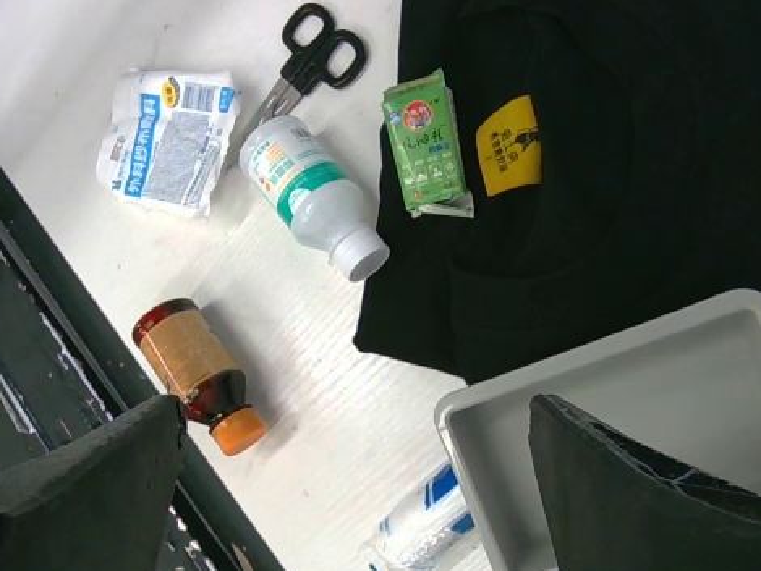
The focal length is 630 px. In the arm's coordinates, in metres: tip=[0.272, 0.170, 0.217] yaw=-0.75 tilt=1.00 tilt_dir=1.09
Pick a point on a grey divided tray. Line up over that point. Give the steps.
Grey divided tray: at (703, 382)
Where the gripper would land: (478, 389)
Gap right in the image ≈ 0.093 m
Gap up in the image ≈ 0.002 m
Image right, in the arm's axes = (cos(yaw), sin(yaw)) = (cos(-0.75), sin(-0.75)) = (0.732, -0.682)
Image up, in the arm's axes = (-sin(yaw), cos(yaw)) = (0.682, 0.732)
Move = gap right × image right + gap up × image up = 0.093 × (0.732, -0.682) + 0.002 × (0.682, 0.732) = (0.069, -0.062) m
New position = tip + move = (0.272, 0.170) + (0.069, -0.062) = (0.341, 0.108) m
Distance to move = √(0.069² + (-0.062)²) = 0.093 m
Lined up before moving (within 0.02 m)? 0.093 ≥ 0.02, so no
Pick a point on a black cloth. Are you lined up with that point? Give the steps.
Black cloth: at (703, 83)
Where the gripper would land: (478, 389)
Gap right in the image ≈ 0.096 m
Gap up in the image ≈ 0.137 m
Image right, in the arm's axes = (cos(yaw), sin(yaw)) = (cos(-0.75), sin(-0.75)) = (0.732, -0.682)
Image up, in the arm's axes = (-sin(yaw), cos(yaw)) = (0.682, 0.732)
Move = gap right × image right + gap up × image up = 0.096 × (0.732, -0.682) + 0.137 × (0.682, 0.732) = (0.164, 0.035) m
New position = tip + move = (0.272, 0.170) + (0.164, 0.035) = (0.436, 0.205) m
Distance to move = √(0.164² + 0.035²) = 0.168 m
Lined up (within 0.02 m)? 0.168 ≥ 0.02, so no
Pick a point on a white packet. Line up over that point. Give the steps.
White packet: at (165, 143)
Where the gripper would land: (478, 389)
Gap right in the image ≈ -0.213 m
Gap up in the image ≈ 0.155 m
Image right, in the arm's axes = (cos(yaw), sin(yaw)) = (cos(-0.75), sin(-0.75)) = (0.732, -0.682)
Image up, in the arm's axes = (-sin(yaw), cos(yaw)) = (0.682, 0.732)
Move = gap right × image right + gap up × image up = -0.213 × (0.732, -0.682) + 0.155 × (0.682, 0.732) = (-0.050, 0.259) m
New position = tip + move = (0.272, 0.170) + (-0.050, 0.259) = (0.222, 0.429) m
Distance to move = √((-0.050)² + 0.259²) = 0.264 m
Lined up before moving (within 0.02 m)? 0.264 ≥ 0.02, so no
